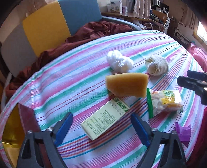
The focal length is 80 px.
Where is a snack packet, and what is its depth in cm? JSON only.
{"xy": [164, 102], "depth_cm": 11.3}
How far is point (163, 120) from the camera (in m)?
0.117
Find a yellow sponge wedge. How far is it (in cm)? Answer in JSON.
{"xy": [127, 85], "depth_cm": 10.7}
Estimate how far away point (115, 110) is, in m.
0.109
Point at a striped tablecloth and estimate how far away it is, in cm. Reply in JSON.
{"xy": [77, 72], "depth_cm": 18.8}
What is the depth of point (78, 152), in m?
0.103
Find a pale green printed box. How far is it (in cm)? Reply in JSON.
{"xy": [105, 119], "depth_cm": 10.4}
